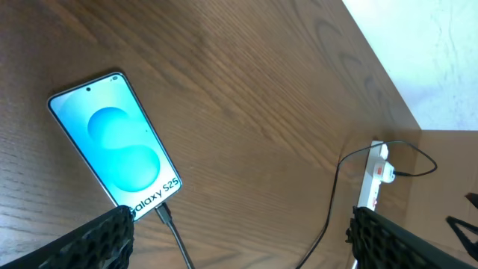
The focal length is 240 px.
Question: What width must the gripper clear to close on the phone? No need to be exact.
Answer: Approximately 0.07 m.

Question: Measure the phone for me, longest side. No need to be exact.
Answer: Looks like 0.14 m.

